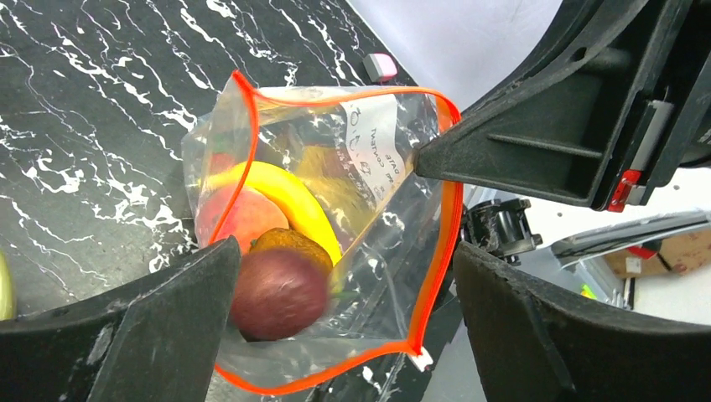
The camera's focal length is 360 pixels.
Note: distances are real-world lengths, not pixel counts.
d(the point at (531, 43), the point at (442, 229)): 0.532 metres
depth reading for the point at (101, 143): 0.353 metres
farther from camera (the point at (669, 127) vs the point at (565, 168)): The point at (565, 168)
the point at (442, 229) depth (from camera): 0.186 metres
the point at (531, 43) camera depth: 0.574 metres
